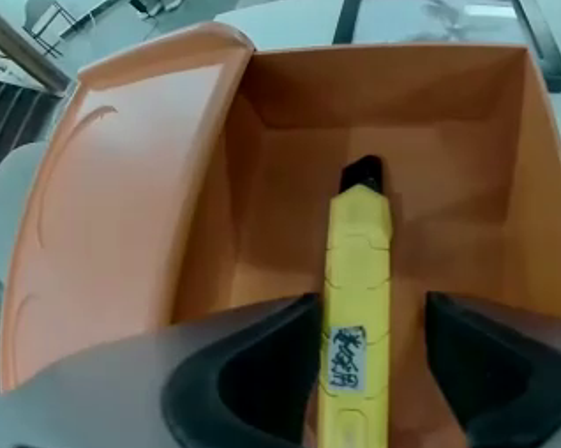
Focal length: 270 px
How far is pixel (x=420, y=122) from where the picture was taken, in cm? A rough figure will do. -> 12 centimeters
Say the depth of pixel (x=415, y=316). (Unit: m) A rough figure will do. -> 0.11 meters
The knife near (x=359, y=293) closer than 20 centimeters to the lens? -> yes
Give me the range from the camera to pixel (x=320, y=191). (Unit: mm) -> 139 millimeters
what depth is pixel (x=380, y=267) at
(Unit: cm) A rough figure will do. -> 10 centimeters
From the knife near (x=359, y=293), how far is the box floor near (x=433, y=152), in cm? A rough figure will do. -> 8 centimeters
